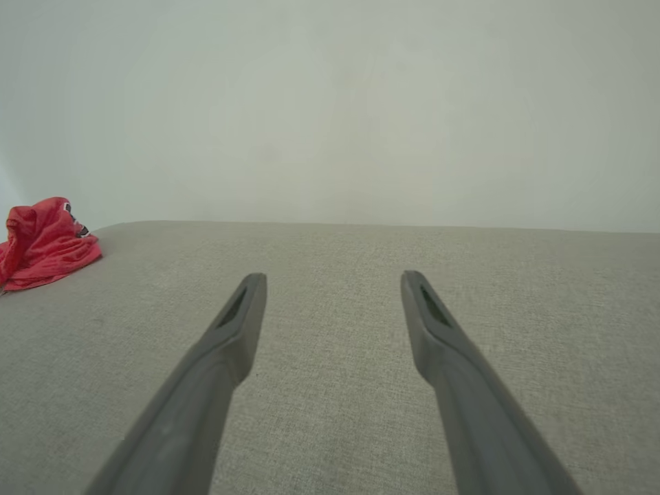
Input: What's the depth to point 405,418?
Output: 18.3 centimetres
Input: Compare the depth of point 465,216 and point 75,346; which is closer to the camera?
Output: point 75,346
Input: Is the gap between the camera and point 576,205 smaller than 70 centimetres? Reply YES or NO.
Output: YES
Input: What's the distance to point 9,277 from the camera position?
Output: 41.1 centimetres
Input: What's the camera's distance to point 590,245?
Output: 32.3 centimetres
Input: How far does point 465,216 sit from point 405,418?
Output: 44.9 centimetres
